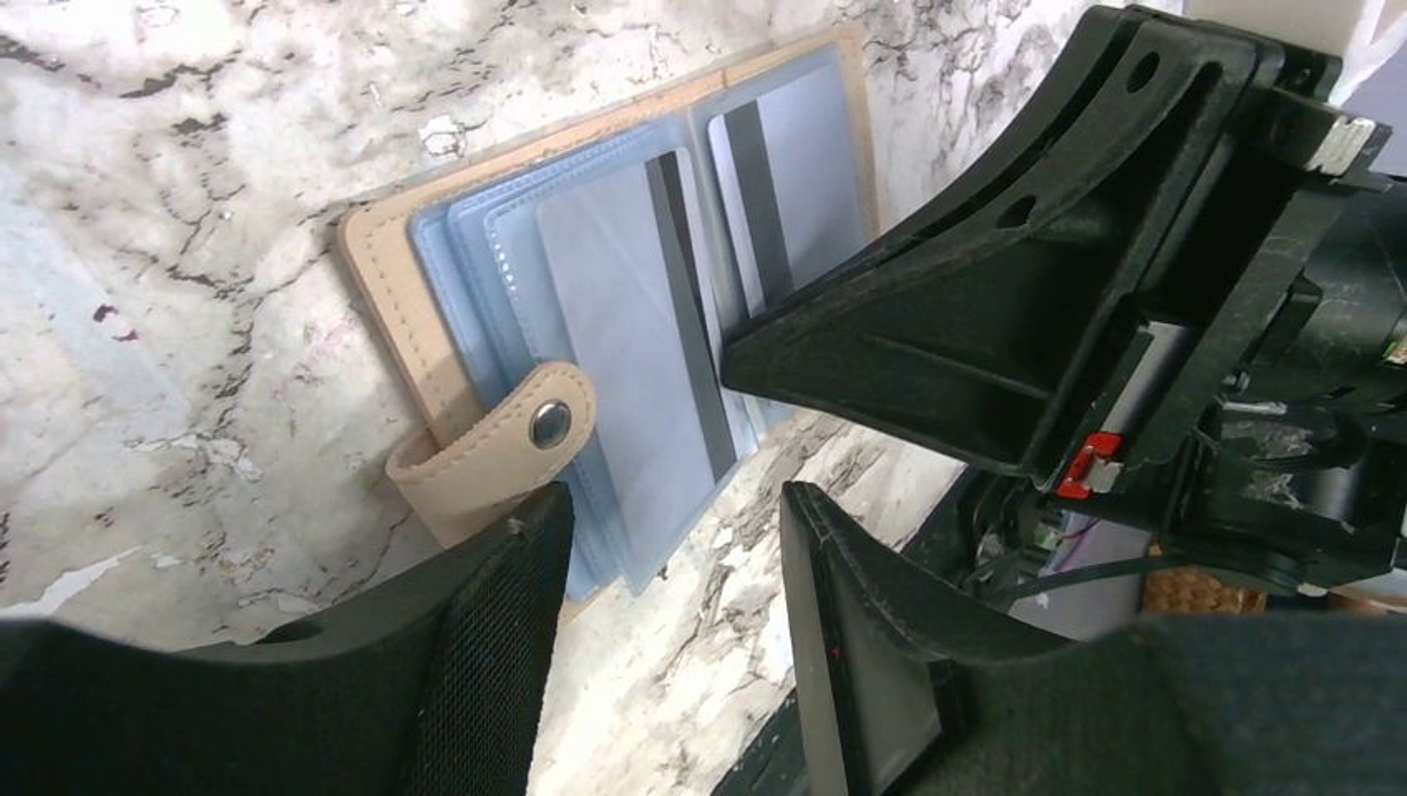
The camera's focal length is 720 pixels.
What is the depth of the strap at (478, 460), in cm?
13.1
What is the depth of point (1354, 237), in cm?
15.0
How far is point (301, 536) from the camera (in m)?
0.129
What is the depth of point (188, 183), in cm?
10.7
